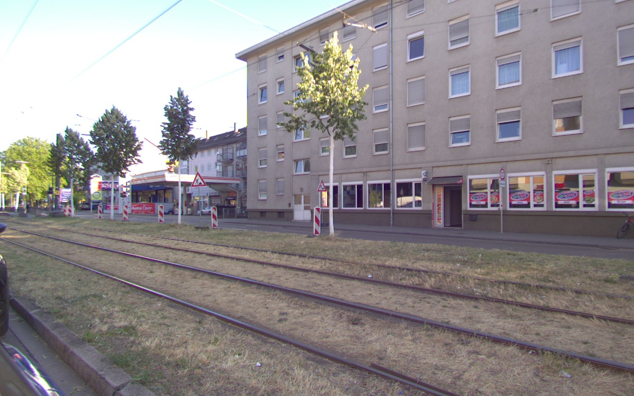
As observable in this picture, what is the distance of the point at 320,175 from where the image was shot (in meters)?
26.6

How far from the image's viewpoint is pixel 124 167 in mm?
26624

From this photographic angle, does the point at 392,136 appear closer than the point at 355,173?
Yes

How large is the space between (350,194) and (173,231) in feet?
50.7

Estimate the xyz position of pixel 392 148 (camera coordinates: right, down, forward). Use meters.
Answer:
(4.79, -3.04, 22.62)

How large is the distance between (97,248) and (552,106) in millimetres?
19910

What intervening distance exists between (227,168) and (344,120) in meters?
52.4

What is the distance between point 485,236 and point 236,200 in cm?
4675

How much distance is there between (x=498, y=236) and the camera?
16.8 metres

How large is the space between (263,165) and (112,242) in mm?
17994

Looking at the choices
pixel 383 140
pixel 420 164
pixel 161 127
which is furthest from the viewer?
pixel 383 140

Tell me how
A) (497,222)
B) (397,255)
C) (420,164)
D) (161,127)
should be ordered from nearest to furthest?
(397,255), (497,222), (161,127), (420,164)

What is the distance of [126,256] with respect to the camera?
1012 centimetres

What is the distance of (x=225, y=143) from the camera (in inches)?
2443

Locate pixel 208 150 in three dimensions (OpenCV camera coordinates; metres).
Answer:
(-19.70, -8.42, 66.01)

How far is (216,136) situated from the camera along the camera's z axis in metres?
74.4

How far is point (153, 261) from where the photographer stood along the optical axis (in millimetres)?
9145

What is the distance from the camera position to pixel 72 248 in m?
12.3

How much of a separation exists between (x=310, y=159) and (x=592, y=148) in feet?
56.4

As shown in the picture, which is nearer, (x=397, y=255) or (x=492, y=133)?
(x=397, y=255)

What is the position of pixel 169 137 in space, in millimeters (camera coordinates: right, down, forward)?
(-7837, -3112, 19302)

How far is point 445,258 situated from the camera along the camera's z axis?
8641 millimetres

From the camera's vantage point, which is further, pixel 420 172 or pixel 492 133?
pixel 420 172
